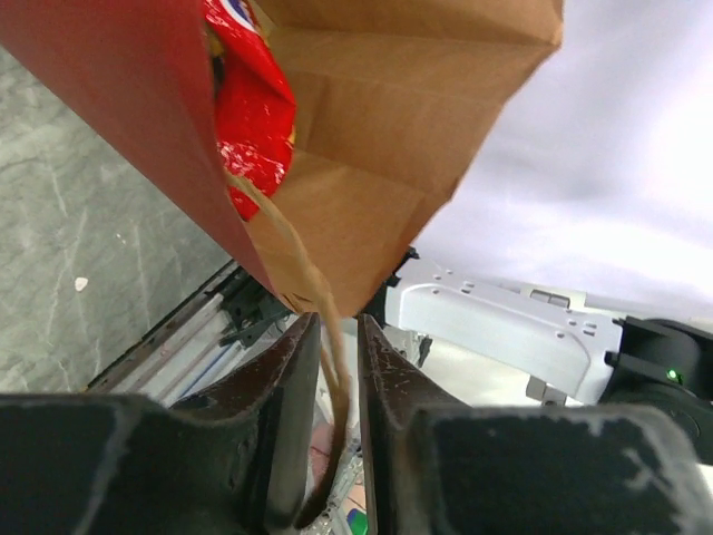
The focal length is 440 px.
* **3D dist the red crinkly packet near x=251, y=123 to the point at x=363, y=71 (centimetres):** 10.4
* **foreground pick, the point at x=363, y=71 vs the point at x=254, y=124:** point at x=254, y=124
* **the point at x=305, y=42 camera distance (centimetres):** 33.2
* **depth of the red crinkly packet near x=251, y=123 (centimetres):** 21.5
* **the point at x=677, y=61 depth estimate (centimetres):** 43.7
